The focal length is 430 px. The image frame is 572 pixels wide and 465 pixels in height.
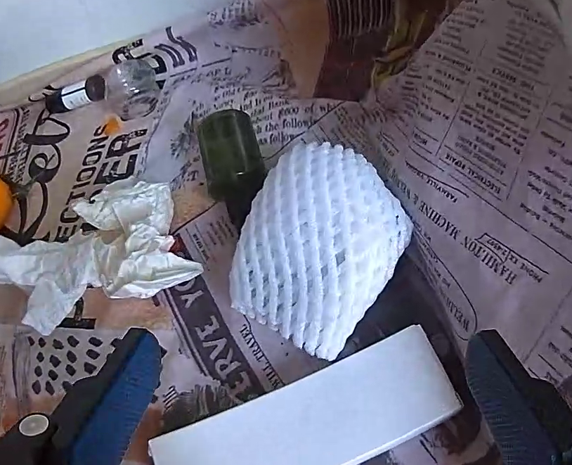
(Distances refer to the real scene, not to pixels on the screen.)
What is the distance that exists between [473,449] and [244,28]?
35.7cm

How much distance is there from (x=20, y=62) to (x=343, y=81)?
380 millimetres

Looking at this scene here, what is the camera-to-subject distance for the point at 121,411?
9.1 centimetres

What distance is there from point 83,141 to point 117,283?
8.19 inches

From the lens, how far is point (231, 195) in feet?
0.880

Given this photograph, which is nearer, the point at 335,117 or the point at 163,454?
the point at 163,454

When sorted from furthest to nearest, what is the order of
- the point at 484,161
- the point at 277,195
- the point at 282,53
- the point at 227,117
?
the point at 282,53, the point at 227,117, the point at 277,195, the point at 484,161

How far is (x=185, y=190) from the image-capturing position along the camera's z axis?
30.6 centimetres

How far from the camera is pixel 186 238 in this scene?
284mm

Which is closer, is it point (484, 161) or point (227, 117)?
point (484, 161)

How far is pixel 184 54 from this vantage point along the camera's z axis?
373 mm

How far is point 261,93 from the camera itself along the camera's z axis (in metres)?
0.328

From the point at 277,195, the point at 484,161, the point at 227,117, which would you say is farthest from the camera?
the point at 227,117

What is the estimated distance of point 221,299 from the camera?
10.05 inches

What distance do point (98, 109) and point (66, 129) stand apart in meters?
0.041

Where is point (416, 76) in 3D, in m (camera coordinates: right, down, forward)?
(0.075, -0.091, 0.232)

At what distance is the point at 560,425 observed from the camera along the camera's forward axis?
66 millimetres

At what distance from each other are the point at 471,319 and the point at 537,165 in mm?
71

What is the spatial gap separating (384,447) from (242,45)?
1.099 ft

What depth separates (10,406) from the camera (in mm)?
252

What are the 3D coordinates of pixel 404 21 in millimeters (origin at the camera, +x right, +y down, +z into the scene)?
(95, -172, 314)

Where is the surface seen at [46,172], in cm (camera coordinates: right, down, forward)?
(-23.4, -5.7, 37.4)

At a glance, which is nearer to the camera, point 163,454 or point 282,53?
point 163,454
